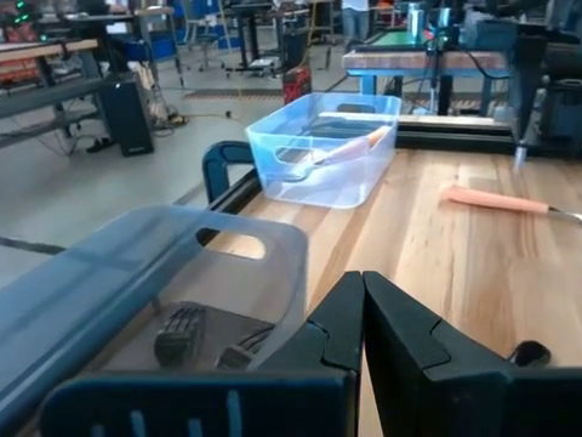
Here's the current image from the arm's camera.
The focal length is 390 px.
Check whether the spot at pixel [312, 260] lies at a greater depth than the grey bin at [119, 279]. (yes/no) yes
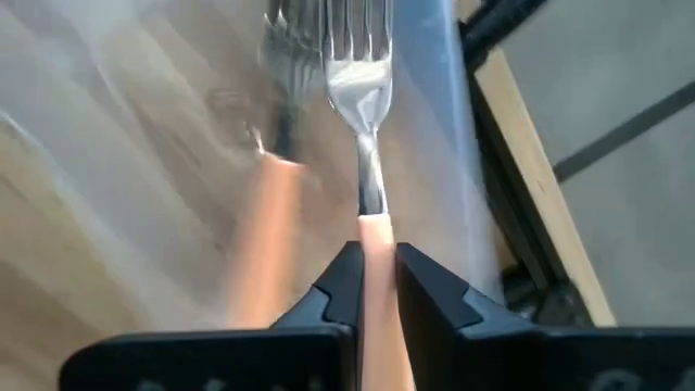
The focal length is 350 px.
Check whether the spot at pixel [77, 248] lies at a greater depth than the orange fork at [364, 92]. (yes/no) yes
